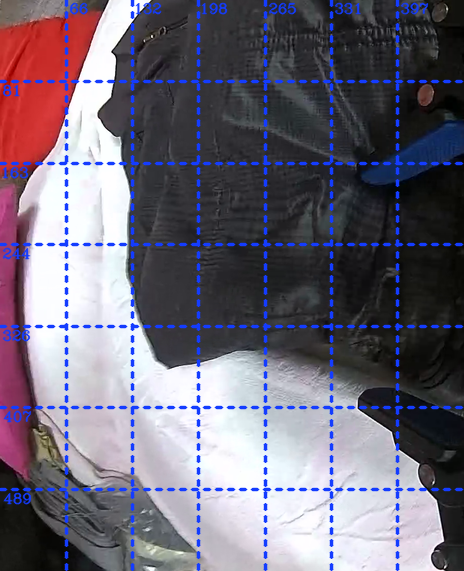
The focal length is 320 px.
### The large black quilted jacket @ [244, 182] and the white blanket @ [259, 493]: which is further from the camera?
The white blanket.

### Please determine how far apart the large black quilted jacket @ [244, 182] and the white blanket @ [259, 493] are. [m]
About 0.216 m.

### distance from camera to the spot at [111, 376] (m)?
About 0.392 m.

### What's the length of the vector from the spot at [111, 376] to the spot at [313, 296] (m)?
About 0.357 m.

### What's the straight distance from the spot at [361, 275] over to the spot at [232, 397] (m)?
About 0.139 m.

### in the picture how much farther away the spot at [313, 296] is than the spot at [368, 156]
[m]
About 0.024 m.

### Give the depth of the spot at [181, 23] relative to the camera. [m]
About 0.201 m.

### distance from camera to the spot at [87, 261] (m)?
About 0.373 m.

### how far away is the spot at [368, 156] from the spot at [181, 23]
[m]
About 0.231 m.

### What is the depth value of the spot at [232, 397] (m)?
About 0.209 m.

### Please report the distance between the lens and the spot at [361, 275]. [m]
About 0.106 m.

